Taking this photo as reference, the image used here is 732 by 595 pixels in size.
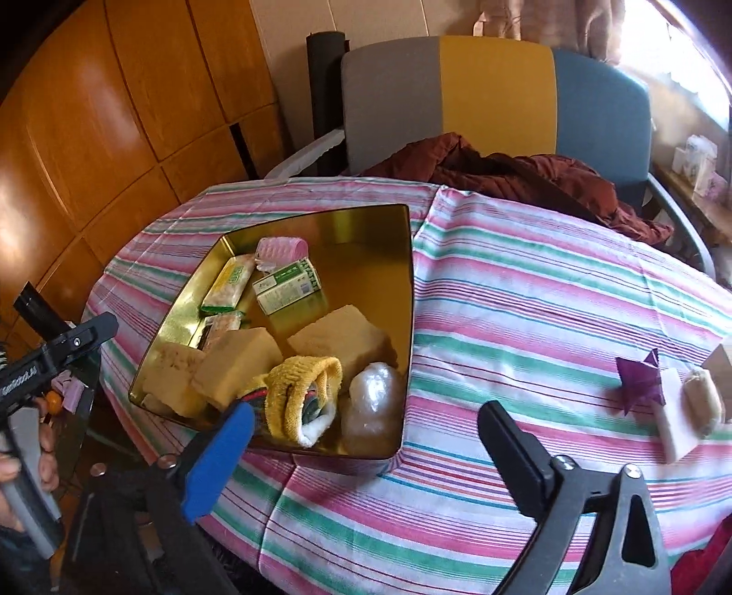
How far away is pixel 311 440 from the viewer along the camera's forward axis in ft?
0.558

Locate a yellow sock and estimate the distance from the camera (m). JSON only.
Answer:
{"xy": [302, 389], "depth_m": 0.170}

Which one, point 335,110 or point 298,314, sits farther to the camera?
point 335,110

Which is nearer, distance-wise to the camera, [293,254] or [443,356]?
[443,356]

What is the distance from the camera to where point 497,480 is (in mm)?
164

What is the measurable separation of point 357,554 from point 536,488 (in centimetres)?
15.6

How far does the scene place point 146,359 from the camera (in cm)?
23.7

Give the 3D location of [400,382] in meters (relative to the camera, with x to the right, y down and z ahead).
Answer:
(0.024, 0.041, 0.183)

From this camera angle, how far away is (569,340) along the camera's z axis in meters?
0.224

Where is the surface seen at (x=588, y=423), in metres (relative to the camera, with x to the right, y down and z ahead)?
(0.191, 0.088, 0.172)

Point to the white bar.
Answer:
[675, 428]

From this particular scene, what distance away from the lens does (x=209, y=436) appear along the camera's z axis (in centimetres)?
7.9

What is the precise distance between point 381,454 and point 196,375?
155mm

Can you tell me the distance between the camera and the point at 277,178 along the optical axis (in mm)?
688

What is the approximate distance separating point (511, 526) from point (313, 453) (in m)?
0.150

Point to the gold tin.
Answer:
[407, 275]

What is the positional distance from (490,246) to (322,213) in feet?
0.705

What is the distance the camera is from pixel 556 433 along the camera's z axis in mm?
175

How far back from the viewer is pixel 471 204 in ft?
1.267

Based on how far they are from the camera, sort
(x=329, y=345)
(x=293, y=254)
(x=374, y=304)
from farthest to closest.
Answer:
1. (x=293, y=254)
2. (x=374, y=304)
3. (x=329, y=345)

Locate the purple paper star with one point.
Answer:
(638, 378)
